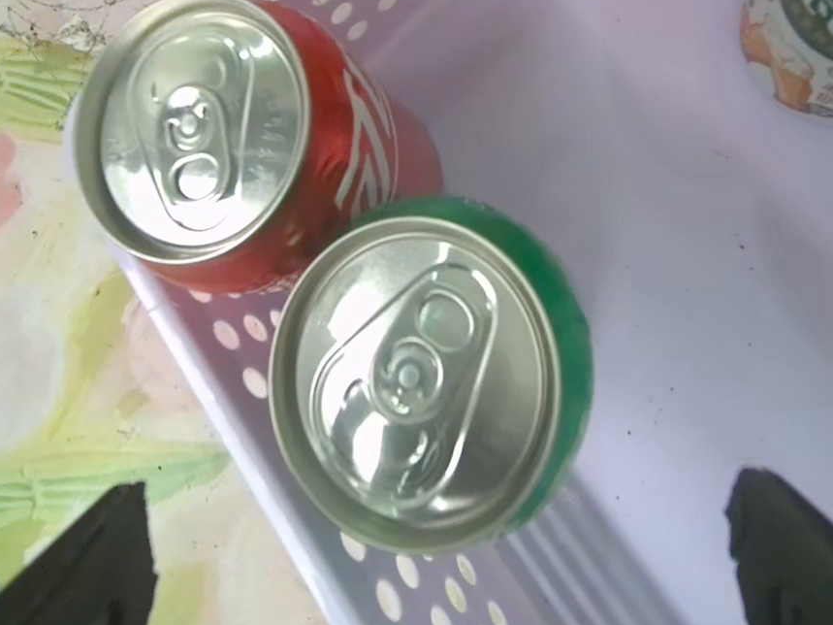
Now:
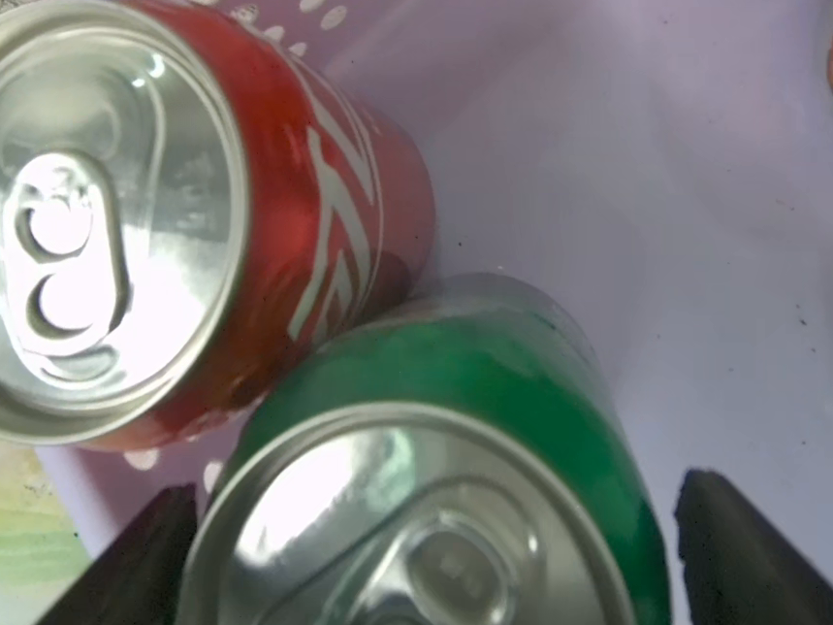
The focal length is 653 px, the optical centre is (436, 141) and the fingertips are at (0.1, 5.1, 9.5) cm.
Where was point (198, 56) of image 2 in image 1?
[279, 25]
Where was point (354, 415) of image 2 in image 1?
[377, 228]
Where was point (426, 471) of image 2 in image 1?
[425, 262]
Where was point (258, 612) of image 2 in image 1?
[322, 356]
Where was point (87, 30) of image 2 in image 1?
[206, 14]
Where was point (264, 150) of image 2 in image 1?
[318, 85]
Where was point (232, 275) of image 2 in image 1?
[298, 158]
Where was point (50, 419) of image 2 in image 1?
[186, 253]
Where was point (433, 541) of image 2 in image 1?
[431, 301]
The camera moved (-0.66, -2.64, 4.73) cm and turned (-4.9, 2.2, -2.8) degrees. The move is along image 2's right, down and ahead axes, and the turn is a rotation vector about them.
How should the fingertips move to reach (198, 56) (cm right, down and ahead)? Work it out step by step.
Same point in image 1: (279, 25)
Lens distortion: small, but non-square pixels can throw off triangulation
Depth by eye ~ 8.6 cm
Right of the camera = (x - centre x) * depth / focal length = (198 - 436) * 8.6 / 653 = -3.1 cm
Down from the camera = (y - centre y) * depth / focal length = (56 - 141) * 8.6 / 653 = -1.1 cm
From the fingertips = (right, down, depth) - fingertips = (-3.1, -1.1, 8.6) - (0.1, 5.1, 9.5) = (-3.2, -6.2, -0.9) cm
Between the fingers? no
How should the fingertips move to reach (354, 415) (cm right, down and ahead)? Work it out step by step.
Same point in image 1: (377, 228)
Lens distortion: small
Without the rotation = (377, 228) rotated by (4.9, -2.2, 2.8) degrees = (349, 168)
Disparity in y = 168 - 415 = -247 px
Pixels from centre = 168 - 141 = 27 px
Depth = (focal length * move down - pixels from centre * move ahead) / disparity = (653 * (-2.64) - 27 * 4.73) / (-247) = (-1723.92 - 127.71) / (-247) = -1851.63 / (-247) = 7.5 cm
Right of the camera ~ -0.9 cm
Down from the camera ~ 2.9 cm
From the fingertips = (right, down, depth) - fingertips = (-0.9, 2.9, 7.5) - (0.1, 5.1, 9.5) = (-1.0, -2.2, -2.0) cm
Between the fingers? no
